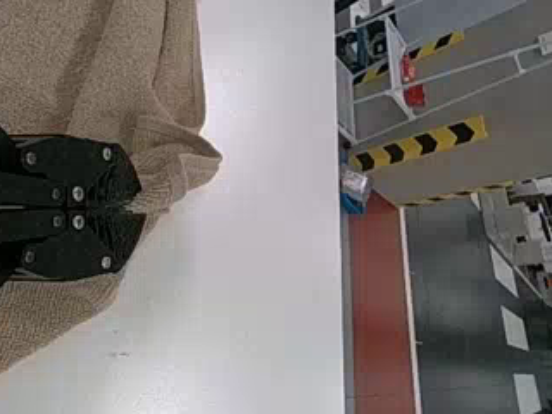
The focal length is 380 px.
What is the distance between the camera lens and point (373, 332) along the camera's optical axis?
2240mm

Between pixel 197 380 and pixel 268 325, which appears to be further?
pixel 268 325

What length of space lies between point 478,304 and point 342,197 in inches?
135.67

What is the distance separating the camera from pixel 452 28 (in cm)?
225.1

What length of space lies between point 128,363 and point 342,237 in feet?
6.554

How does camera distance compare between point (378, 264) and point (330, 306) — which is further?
point (378, 264)

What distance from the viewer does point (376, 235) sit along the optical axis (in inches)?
101.08

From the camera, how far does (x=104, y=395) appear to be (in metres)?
0.212

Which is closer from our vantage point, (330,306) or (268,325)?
(268,325)

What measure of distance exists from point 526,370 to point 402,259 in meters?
5.128

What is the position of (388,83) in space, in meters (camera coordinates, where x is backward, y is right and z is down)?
(-2.412, 0.726, -0.795)

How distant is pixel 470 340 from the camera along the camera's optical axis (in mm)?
3931

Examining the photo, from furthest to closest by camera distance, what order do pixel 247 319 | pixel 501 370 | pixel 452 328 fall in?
pixel 501 370, pixel 452 328, pixel 247 319

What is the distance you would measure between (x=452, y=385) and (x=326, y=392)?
11.274ft

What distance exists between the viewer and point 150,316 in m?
0.248

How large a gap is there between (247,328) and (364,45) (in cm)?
272.2

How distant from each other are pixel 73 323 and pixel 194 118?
174 millimetres

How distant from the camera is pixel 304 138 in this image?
0.463 m

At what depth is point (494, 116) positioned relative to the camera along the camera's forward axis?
1.929 meters

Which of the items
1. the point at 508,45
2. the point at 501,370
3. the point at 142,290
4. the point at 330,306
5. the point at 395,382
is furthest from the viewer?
the point at 501,370

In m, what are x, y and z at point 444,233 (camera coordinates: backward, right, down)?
(-3.983, 1.779, 0.282)

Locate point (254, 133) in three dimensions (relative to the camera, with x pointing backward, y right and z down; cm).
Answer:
(-38.7, -2.2, -7.6)

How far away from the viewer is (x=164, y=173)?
23.8cm
